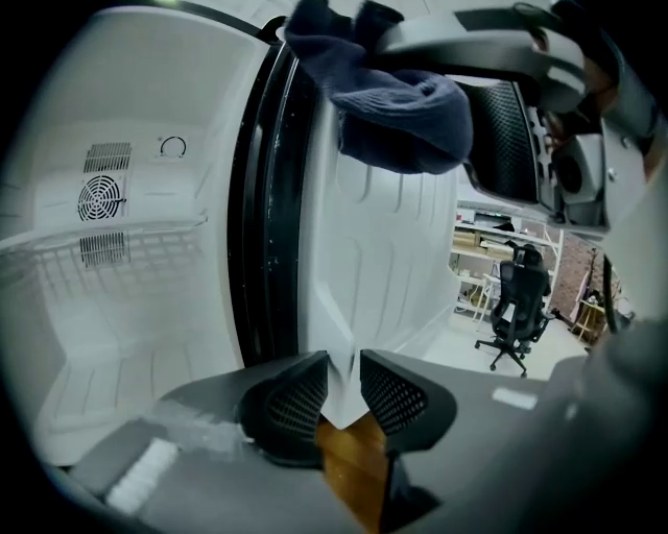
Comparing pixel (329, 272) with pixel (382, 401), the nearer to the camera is pixel (382, 401).
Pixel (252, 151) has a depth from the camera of 8 centimetres.
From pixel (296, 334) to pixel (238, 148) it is 16 centimetres.
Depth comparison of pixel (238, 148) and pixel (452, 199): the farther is pixel (452, 199).
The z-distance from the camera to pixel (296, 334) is 12 centimetres.
